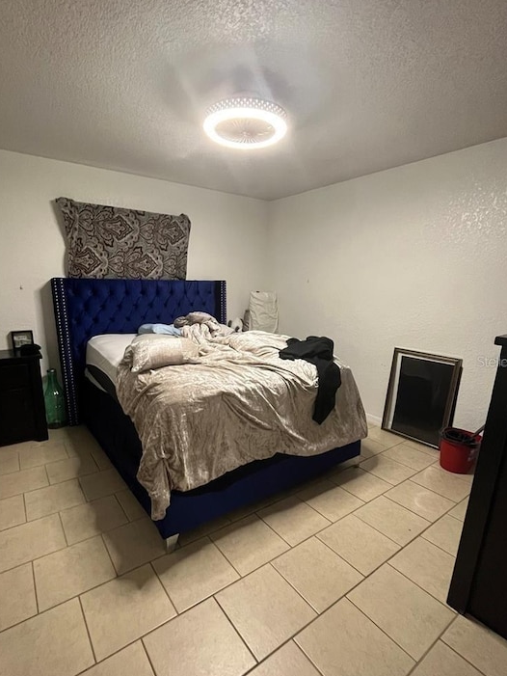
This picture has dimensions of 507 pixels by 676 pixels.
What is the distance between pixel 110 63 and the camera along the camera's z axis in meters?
1.70

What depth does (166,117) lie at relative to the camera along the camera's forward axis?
2.24 meters

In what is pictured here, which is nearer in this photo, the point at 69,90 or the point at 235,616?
the point at 235,616

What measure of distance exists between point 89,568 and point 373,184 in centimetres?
377

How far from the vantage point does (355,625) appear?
1363 mm

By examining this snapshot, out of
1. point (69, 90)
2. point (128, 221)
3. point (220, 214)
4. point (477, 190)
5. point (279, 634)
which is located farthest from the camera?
point (220, 214)

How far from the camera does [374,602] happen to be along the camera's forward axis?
4.83ft

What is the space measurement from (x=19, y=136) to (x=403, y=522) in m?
3.80

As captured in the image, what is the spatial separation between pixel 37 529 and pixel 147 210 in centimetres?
307

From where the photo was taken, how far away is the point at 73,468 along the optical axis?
2.39m

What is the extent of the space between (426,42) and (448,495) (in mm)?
2577

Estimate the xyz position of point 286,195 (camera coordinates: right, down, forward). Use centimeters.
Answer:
(39, -174, 428)

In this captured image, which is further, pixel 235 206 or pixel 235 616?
pixel 235 206

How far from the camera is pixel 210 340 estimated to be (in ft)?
10.4

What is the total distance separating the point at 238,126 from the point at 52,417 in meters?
2.91

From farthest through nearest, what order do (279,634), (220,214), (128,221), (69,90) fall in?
(220,214) → (128,221) → (69,90) → (279,634)

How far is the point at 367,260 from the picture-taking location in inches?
136

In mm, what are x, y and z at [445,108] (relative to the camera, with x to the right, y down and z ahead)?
(1152, -1372, 2193)

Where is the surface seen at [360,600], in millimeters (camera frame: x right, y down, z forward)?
(494, 1222, 1479)

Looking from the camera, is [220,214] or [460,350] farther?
[220,214]

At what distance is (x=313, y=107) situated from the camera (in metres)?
2.17

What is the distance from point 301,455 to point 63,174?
10.5 ft

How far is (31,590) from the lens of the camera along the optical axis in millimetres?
1403
